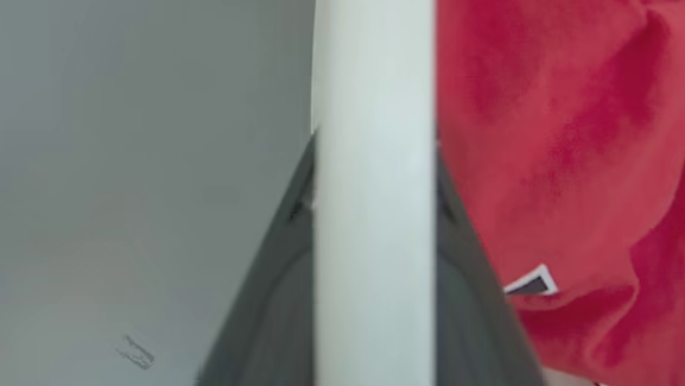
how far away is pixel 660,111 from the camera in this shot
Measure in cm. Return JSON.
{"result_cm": 10.3}
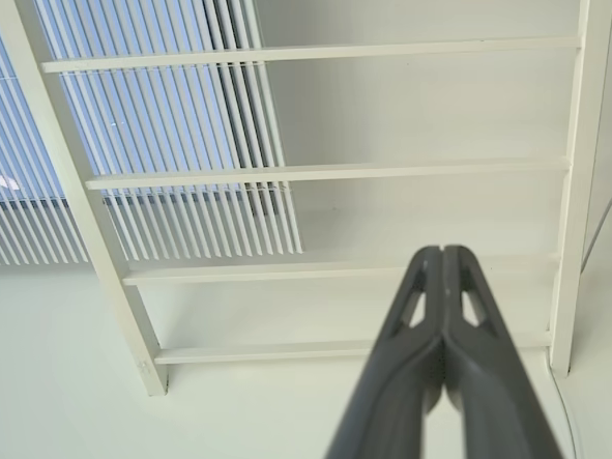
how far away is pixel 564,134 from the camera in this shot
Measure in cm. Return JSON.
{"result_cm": 96.8}
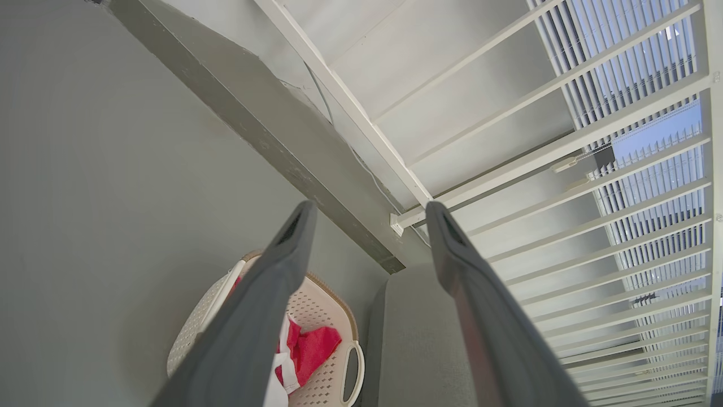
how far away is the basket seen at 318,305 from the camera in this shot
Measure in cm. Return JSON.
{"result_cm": 55.6}
